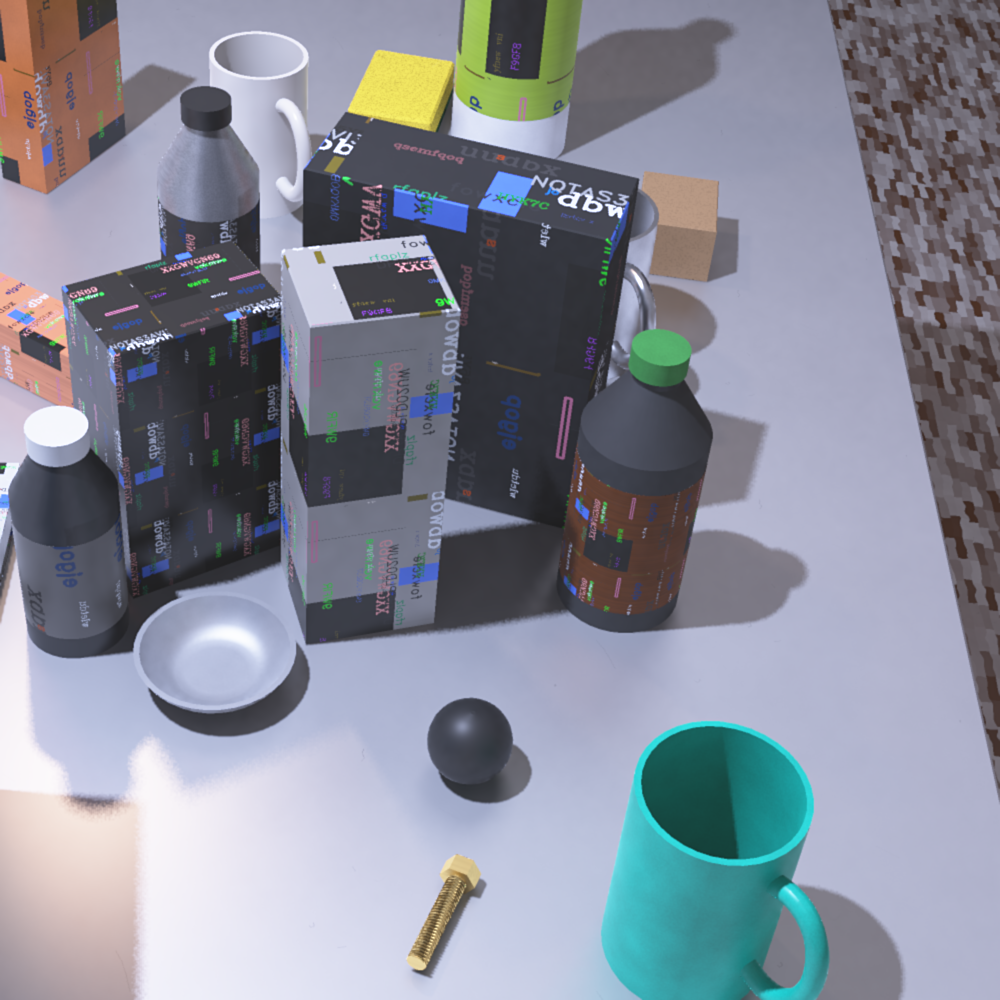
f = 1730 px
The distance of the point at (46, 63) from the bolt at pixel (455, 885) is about 65.9 cm.
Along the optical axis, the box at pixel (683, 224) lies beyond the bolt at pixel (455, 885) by 37.7 cm.
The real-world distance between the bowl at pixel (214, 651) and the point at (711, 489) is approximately 32.2 cm.
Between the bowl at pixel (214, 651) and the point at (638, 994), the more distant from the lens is the bowl at pixel (214, 651).
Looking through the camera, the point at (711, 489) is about 105.0 cm away.
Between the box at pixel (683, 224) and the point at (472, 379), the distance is 29.3 cm.
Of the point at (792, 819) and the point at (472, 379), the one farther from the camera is the point at (472, 379).
